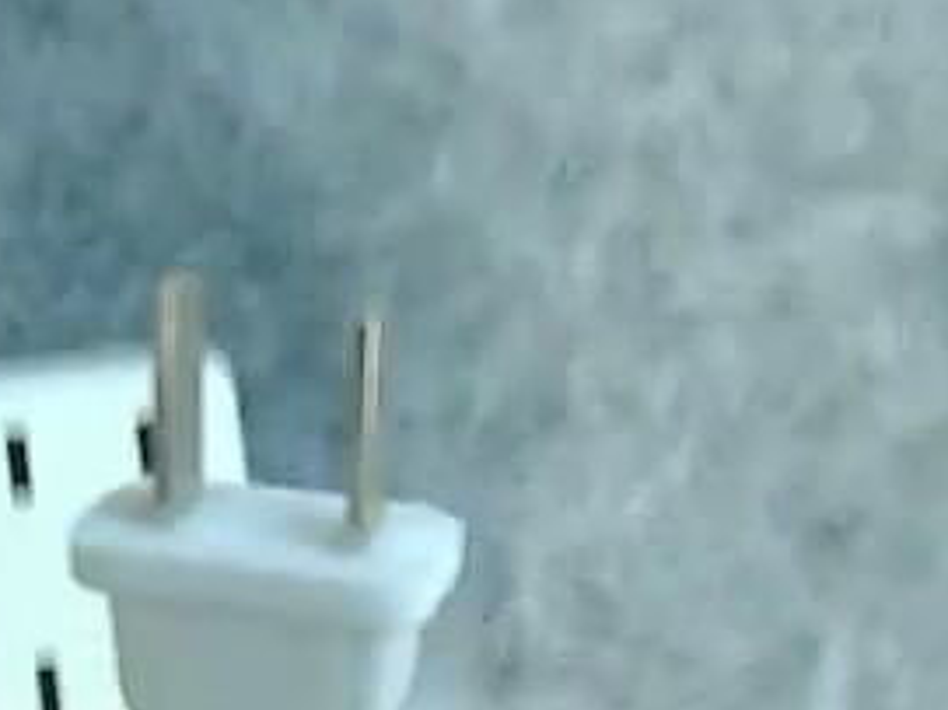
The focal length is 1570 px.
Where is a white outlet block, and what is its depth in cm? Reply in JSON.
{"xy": [36, 438], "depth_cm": 14.6}
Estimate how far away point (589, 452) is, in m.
0.17
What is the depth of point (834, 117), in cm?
17.2
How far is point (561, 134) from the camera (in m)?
0.17
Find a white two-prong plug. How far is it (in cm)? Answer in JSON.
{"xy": [267, 606], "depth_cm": 10.5}
